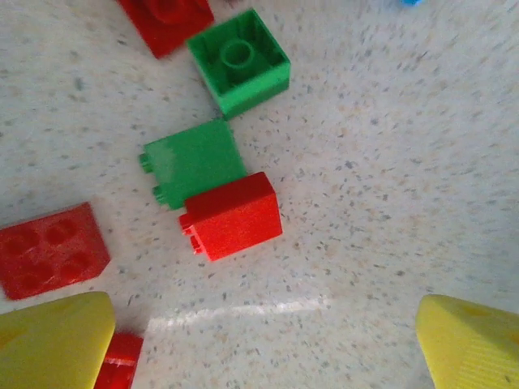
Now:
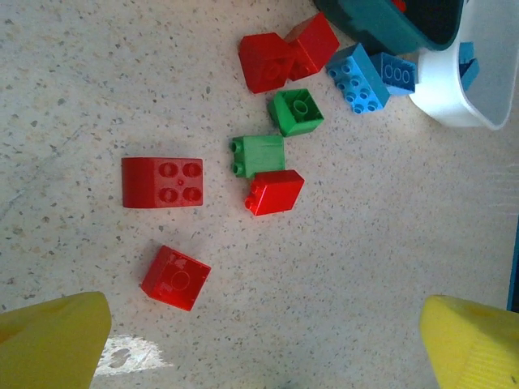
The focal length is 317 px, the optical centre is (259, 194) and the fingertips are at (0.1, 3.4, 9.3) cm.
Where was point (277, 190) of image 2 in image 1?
[231, 221]
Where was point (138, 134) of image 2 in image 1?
out of view
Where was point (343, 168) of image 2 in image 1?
[400, 123]
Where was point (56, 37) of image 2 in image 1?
out of view
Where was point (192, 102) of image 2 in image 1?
[59, 114]
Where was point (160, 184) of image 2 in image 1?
[16, 267]
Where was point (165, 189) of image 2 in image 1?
[27, 270]
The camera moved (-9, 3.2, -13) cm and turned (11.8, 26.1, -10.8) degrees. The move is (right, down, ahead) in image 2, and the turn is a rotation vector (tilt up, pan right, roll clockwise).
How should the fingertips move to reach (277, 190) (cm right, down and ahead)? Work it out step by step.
Same point in image 1: (231, 221)
Lens distortion: small
With the camera's turn undone = (231, 221) rotated by (-11.8, -26.1, 10.8) degrees = (50, 278)
Shift in x = 50 - 277 = -227 px
Pixels from centre = 50 - 259 = -209 px
Depth = (focal length * move right - pixels from centre * move ahead) / shift = (317 * (-9) - (-209) * (-13)) / (-227) = (-2853 - 2717) / (-227) = -5570 / (-227) = 24.5 cm
Right of the camera = (x - centre x) * depth / focal length = (277 - 259) * 24.5 / 317 = 1.4 cm
Down from the camera = (y - centre y) * depth / focal length = (190 - 194) * 24.5 / 317 = -0.3 cm
From the fingertips = (right, down, depth) - fingertips = (1.4, -0.3, 24.5) - (0.1, 3.4, 9.3) = (1.3, -3.7, 15.2) cm
Is that point where the fingertips would close? no
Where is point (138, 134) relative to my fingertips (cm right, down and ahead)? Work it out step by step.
Same point in image 1: out of view, so can't triangulate
Depth ~ 20.4 cm
Right of the camera = (x - centre x) * depth / focal length = (138 - 259) * 20.4 / 317 = -7.8 cm
Down from the camera = (y - centre y) * depth / focal length = (134 - 194) * 20.4 / 317 = -3.9 cm
From the fingertips = (right, down, depth) - fingertips = (-7.8, -3.9, 20.4) - (0.1, 3.4, 9.3) = (-7.9, -7.3, 11.1) cm
Is that point where the fingertips would close? no
